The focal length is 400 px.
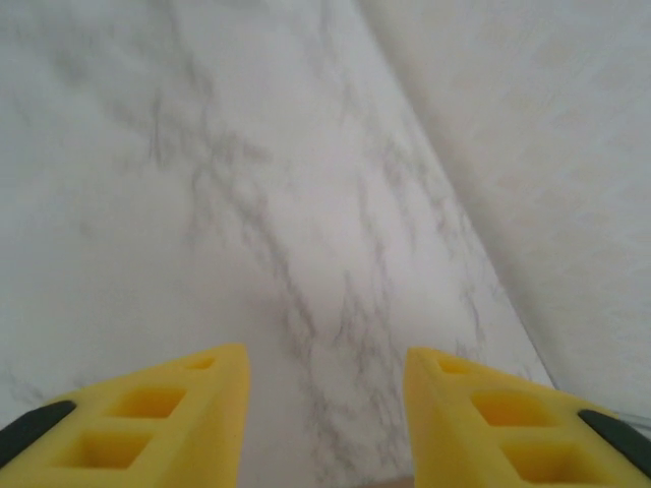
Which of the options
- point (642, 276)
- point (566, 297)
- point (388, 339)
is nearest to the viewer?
point (388, 339)

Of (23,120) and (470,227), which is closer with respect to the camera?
(23,120)

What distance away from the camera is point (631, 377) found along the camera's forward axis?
0.628 m

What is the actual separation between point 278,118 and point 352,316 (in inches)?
6.15

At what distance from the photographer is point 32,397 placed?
16.3 cm

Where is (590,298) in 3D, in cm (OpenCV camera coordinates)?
(34.9, 7.3, 51.6)

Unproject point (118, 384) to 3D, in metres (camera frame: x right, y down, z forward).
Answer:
(-0.037, 0.026, 0.071)

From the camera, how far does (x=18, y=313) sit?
16.1 cm

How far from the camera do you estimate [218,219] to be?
0.229m

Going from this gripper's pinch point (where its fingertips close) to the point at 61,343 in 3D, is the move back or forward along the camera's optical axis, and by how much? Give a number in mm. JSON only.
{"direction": "forward", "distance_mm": 75}

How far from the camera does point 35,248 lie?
166 millimetres

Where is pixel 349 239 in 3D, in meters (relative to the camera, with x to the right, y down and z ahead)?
(0.020, -0.002, 0.311)

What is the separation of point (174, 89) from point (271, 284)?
0.412 ft

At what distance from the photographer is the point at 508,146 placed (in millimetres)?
389

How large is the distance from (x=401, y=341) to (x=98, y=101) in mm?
290

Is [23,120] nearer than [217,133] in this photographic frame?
Yes

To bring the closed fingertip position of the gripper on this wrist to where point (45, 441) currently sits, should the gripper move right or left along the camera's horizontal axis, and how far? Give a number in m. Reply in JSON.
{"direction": "left", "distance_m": 0.040}

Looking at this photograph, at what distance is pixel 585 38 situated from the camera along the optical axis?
287 mm

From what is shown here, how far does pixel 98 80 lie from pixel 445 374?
0.648 ft

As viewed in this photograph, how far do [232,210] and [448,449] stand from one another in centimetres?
19.4

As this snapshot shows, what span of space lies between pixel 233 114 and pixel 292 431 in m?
0.206

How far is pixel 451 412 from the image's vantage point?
2.52 inches

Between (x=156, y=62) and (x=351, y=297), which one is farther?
(x=351, y=297)

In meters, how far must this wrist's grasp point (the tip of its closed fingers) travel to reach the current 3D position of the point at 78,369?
0.138

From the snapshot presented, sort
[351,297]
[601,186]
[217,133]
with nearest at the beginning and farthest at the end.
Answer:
[217,133] < [351,297] < [601,186]

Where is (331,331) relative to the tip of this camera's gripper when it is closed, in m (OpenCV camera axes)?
(0.004, 0.036, 0.197)

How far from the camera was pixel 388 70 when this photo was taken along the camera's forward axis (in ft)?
1.182
